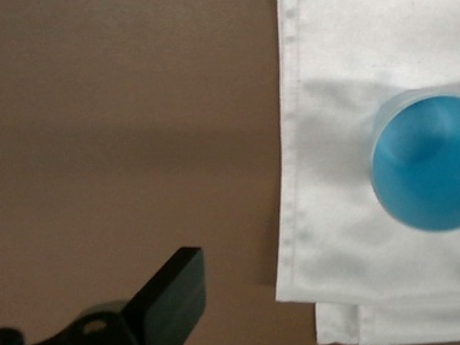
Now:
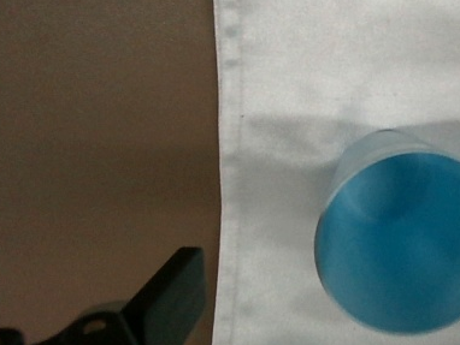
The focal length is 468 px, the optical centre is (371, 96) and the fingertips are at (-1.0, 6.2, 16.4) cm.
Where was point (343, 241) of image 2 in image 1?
[384, 173]
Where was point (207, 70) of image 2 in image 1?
[270, 45]
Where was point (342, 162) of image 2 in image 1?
[378, 117]
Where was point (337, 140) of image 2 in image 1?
[374, 98]
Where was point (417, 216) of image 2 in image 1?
[438, 159]
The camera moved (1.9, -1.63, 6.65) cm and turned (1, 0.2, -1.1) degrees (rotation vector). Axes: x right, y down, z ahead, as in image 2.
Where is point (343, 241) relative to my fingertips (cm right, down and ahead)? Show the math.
Same point in image 1: (384, 173)
Lens distortion: small
Without the rotation = (384, 173) rotated by (-1, -0.2, 1.1) degrees = (381, 182)
Disparity in y = 182 - 241 = -59 px
Pixels from centre = 182 - 96 = 86 px
Depth = (focal length · move down - pixels from centre · move ahead) / disparity = (468 · (-1.63) - 86 · 6.65) / (-59) = (-762.84 - 571.9) / (-59) = -1334.74 / (-59) = 22.6 cm
Right of the camera = (x - centre x) · depth / focal length = (343 - 371) · 22.6 / 468 = -1.4 cm
Down from the camera = (y - centre y) · depth / focal length = (241 - 96) · 22.6 / 468 = 7.0 cm
Offset = (right, down, depth) - fingertips = (-1.4, 7.0, 22.6) - (-1.0, 6.2, 16.4) = (-0.4, 0.8, 6.2) cm
Between the fingers? no
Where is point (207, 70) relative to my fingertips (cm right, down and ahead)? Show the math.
Same point in image 1: (270, 45)
Lens distortion: small
Without the rotation = (270, 45) rotated by (-1, -0.2, 1.1) degrees = (269, 51)
Disparity in x = 269 - 207 = 62 px
Pixels from centre = 269 - 371 = -102 px
Depth = (focal length · move right - pixels from centre · move ahead) / disparity = (468 · 1.9 - (-102) · 6.65) / 62 = (889.2 - (-678.3)) / 62 = 1567.5 / 62 = 25.3 cm
Right of the camera = (x - centre x) · depth / focal length = (207 - 371) · 25.3 / 468 = -8.9 cm
Down from the camera = (y - centre y) · depth / focal length = (70 - 96) · 25.3 / 468 = -1.4 cm
Offset = (right, down, depth) - fingertips = (-8.9, -1.4, 25.3) - (-1.0, 6.2, 16.4) = (-7.9, -7.6, 8.9) cm
Between the fingers? no
